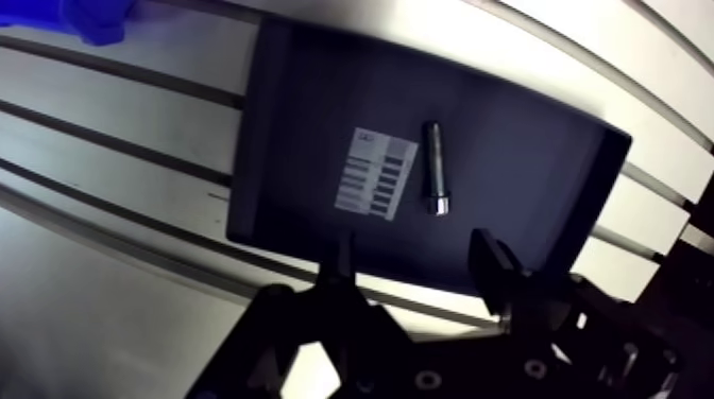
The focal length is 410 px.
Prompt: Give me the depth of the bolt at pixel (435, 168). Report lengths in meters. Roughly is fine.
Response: 0.22m

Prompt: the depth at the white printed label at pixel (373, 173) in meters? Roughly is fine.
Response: 0.23m

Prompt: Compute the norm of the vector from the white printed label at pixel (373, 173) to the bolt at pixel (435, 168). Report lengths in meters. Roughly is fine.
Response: 0.04m

